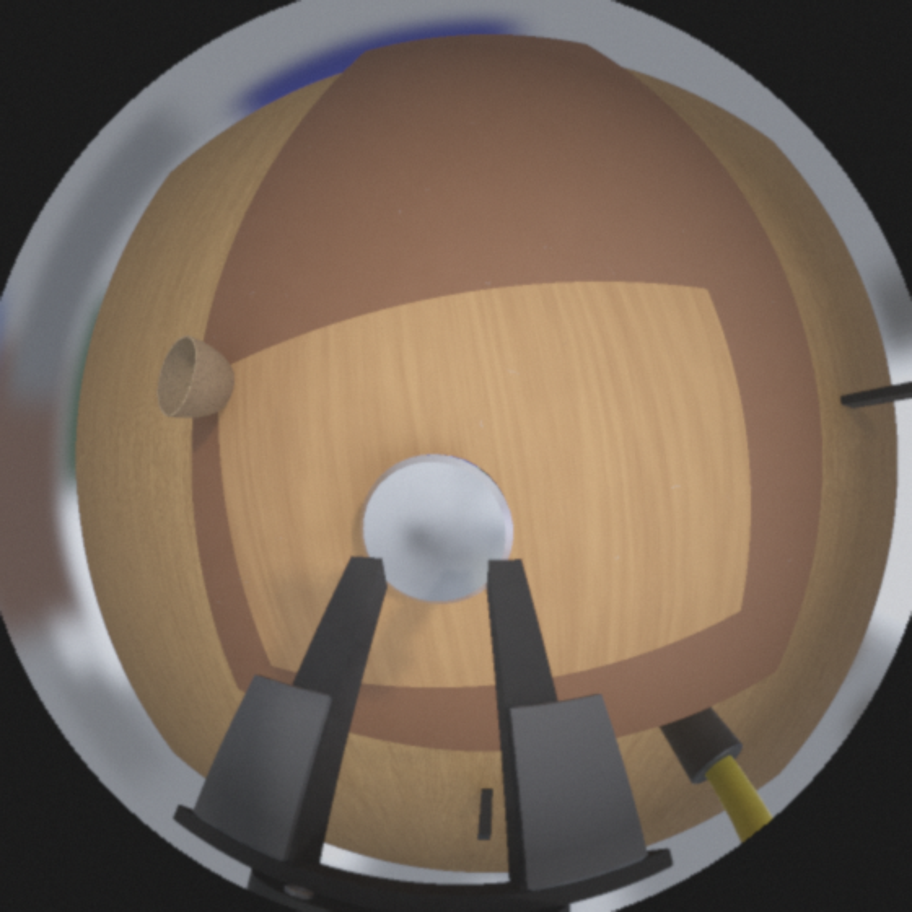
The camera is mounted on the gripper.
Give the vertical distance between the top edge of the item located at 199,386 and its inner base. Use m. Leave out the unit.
0.050

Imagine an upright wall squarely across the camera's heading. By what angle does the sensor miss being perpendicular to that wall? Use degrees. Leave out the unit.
6

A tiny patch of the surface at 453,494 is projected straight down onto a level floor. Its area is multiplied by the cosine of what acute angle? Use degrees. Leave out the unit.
0

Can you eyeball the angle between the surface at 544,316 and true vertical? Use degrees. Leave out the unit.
90

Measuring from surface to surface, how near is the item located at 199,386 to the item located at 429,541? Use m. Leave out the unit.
0.160

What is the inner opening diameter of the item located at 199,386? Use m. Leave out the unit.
0.063

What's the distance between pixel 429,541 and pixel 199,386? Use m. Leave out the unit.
0.203

